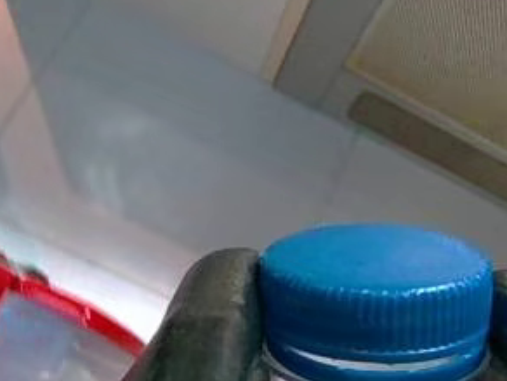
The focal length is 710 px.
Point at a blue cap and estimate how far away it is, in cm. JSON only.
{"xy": [375, 310], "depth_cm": 7.3}
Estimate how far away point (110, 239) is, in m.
0.613
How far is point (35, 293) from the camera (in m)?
0.362
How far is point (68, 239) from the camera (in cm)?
60.5
